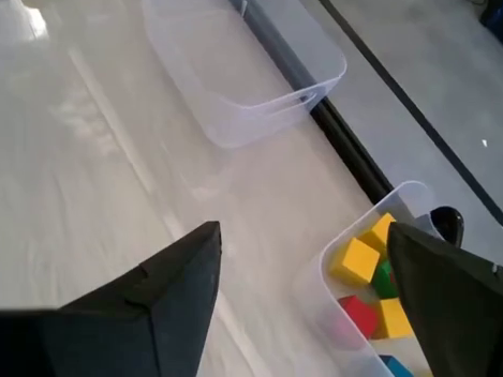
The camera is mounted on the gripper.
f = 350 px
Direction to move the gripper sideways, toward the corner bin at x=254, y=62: left.
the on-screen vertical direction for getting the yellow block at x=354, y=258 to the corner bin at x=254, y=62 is up
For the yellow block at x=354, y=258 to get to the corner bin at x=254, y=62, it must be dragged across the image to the left.
